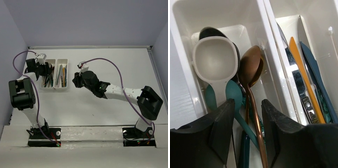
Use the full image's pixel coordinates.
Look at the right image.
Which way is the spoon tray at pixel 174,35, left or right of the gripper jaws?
left
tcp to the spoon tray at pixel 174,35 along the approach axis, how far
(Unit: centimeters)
3.6
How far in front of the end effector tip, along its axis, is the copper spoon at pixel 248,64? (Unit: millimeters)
32
